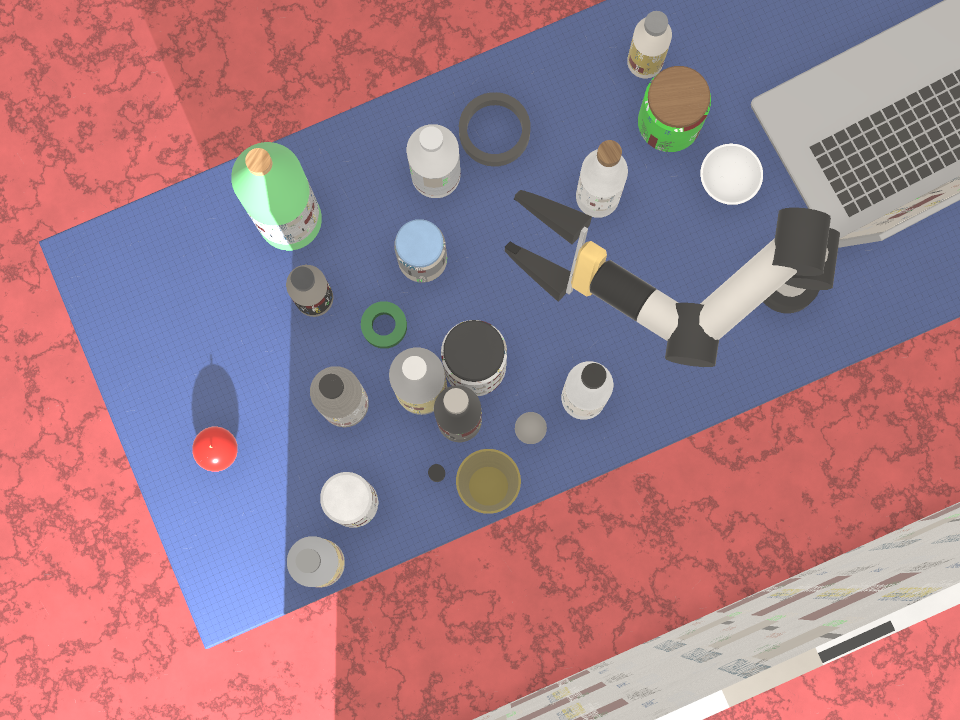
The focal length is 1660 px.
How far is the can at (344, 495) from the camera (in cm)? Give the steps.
True size ~ 7.7 cm
Edge pixels: (328, 479), (369, 521)
Size in the image = sqrt((369 - 328)**2 + (521 - 479)**2) = 59 px
Distance = focal length * true size / size in the image = 1660 * 7.7 / 59 = 216.6 cm
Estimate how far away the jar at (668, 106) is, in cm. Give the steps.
True size ~ 8.5 cm
Edge pixels: (643, 98), (705, 119)
Size in the image = sqrt((705 - 643)**2 + (119 - 98)**2) = 65 px
Distance = focal length * true size / size in the image = 1660 * 8.5 / 65 = 217.1 cm
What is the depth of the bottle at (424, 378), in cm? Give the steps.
True size ~ 6.8 cm
Edge pixels: (392, 387), (444, 374)
Size in the image = sqrt((444 - 392)**2 + (387 - 374)**2) = 54 px
Distance = focal length * true size / size in the image = 1660 * 6.8 / 54 = 209.0 cm
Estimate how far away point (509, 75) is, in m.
2.295
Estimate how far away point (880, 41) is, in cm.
228.6
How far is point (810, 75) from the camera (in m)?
2.280
